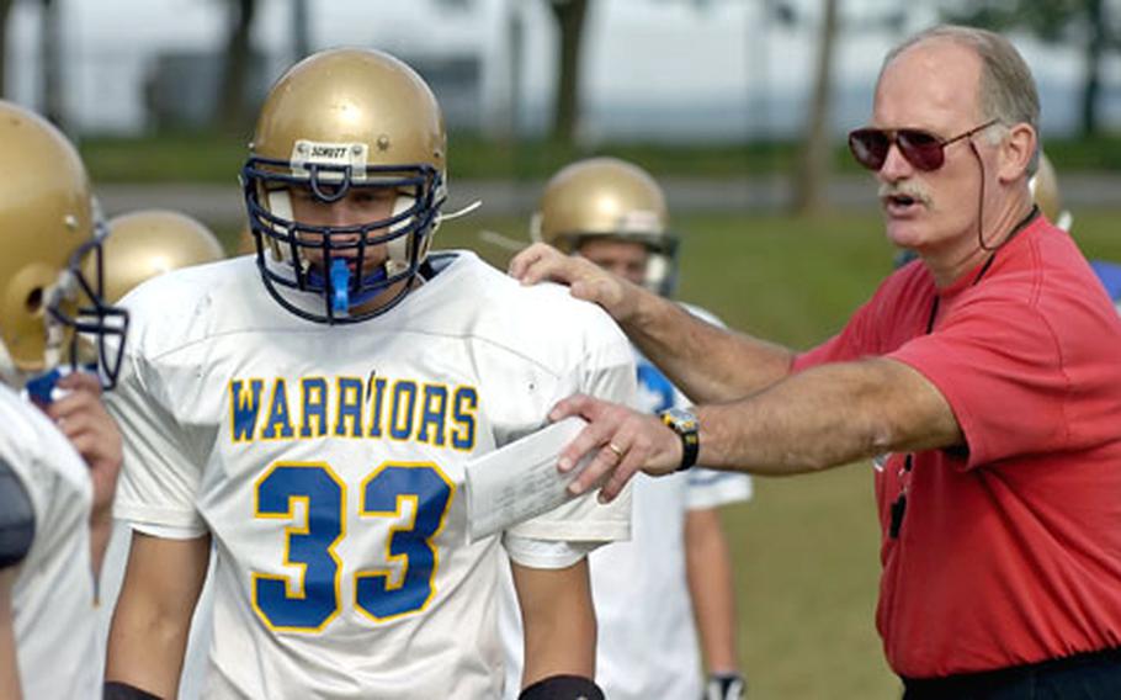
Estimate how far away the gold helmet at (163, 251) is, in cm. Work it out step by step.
Edge pixels: (104, 296), (223, 248)
Physical size ≈ 30.5 cm
Apparent size = √((223 - 104)² + (296 - 248)²) = 128 px
Focal length ≈ 4560 px
Distance = focal length × physical size / apparent size = 4560 × 30.5 / 128 = 1086.6 cm
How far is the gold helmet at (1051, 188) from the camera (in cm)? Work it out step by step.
Edge pixels: (1040, 153), (1069, 231)
Physical size ≈ 23.6 cm
Apparent size = √((1069 - 1040)² + (231 - 153)²) = 83 px
Distance = focal length × physical size / apparent size = 4560 × 23.6 / 83 = 1296.6 cm
